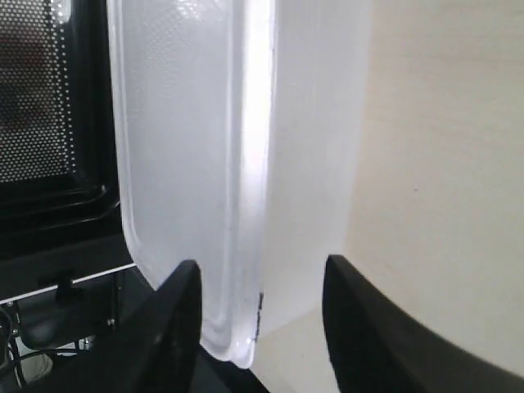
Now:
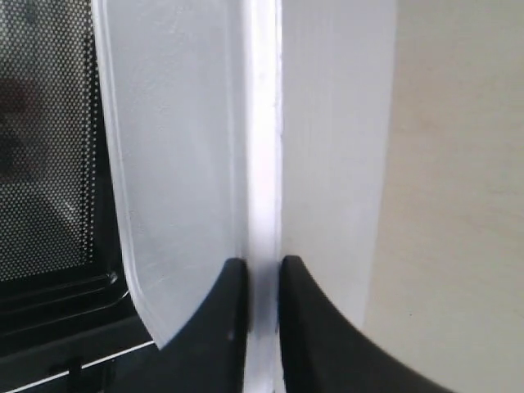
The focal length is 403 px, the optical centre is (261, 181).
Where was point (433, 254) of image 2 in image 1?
[442, 111]
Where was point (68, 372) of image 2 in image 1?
[57, 286]
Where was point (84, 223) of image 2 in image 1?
[63, 129]
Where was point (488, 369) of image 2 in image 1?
[506, 239]
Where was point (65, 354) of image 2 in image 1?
[54, 266]
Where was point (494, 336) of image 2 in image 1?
[515, 196]
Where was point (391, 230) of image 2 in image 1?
[393, 94]
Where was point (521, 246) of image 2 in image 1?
out of view
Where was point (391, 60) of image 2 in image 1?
out of view
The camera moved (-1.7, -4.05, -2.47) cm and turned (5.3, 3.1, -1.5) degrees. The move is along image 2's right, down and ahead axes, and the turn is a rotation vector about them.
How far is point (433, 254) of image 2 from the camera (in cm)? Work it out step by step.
Match in image 1: (442, 111)
Lens distortion: small
With the camera's turn undone = (442, 111) rotated by (-5.3, -3.1, 1.5) degrees = (416, 154)
Disparity in y = 154 − 254 = -100 px
Pixels from centre = 154 − 181 = -27 px
Depth = (focal length × move down − pixels from centre × move ahead) ÷ disparity = (403 × (-4.05) − (-27) × (-2.47)) ÷ (-100) = (-1632.15 − 66.69) ÷ (-100) = -1698.84 ÷ (-100) = 17.0 cm
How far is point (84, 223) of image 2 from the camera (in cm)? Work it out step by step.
Match in image 1: (63, 129)
Lens distortion: small
With the camera's turn undone = (63, 129) rotated by (-5.3, -3.1, 1.5) degrees = (38, 160)
Disparity in y = 160 − 223 = -63 px
Pixels from centre = 160 − 181 = -21 px
Depth = (focal length × move down − pixels from centre × move ahead) ÷ disparity = (403 × (-4.05) − (-21) × (-2.47)) ÷ (-63) = (-1632.15 − 51.87) ÷ (-63) = -1684.02 ÷ (-63) = 26.7 cm
